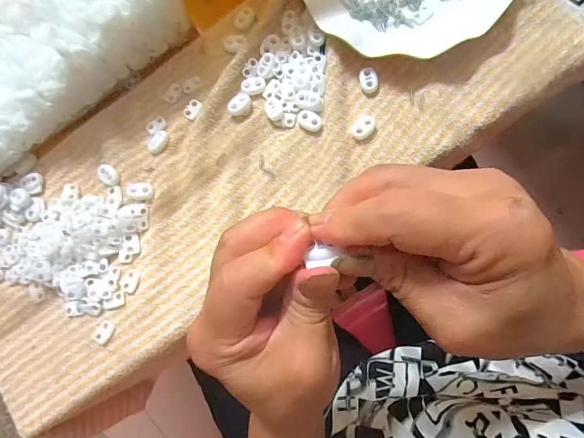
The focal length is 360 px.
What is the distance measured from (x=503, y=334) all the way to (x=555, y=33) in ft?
0.97

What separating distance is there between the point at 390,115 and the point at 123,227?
0.25 meters

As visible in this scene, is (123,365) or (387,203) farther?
(123,365)

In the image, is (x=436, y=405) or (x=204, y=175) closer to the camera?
(x=436, y=405)

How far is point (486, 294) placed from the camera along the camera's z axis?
0.13 meters

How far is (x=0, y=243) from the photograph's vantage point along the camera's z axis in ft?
1.08

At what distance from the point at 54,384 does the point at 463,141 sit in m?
0.40

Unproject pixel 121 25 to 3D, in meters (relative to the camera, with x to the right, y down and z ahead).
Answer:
(-0.133, -0.151, 0.282)

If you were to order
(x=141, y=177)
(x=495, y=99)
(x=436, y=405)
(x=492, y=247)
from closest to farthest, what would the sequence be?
1. (x=492, y=247)
2. (x=436, y=405)
3. (x=495, y=99)
4. (x=141, y=177)

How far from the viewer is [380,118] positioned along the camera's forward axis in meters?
0.30

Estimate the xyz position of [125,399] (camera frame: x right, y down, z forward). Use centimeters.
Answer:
(-17.5, 18.9, 37.7)

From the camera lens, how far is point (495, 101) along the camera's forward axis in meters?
0.29

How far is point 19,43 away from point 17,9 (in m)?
0.04

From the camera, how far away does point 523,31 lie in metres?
0.30

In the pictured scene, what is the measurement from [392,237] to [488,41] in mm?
270

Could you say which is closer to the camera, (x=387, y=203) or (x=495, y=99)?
(x=387, y=203)

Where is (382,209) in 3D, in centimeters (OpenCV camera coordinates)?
(3.3, -0.3, 12.8)

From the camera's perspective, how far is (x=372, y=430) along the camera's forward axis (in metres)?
0.27

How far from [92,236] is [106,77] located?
0.460ft

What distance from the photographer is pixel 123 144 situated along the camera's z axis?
1.094 ft

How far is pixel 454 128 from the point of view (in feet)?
0.96

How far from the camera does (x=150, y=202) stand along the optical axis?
1.045 feet

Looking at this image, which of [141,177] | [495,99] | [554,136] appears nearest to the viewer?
[495,99]
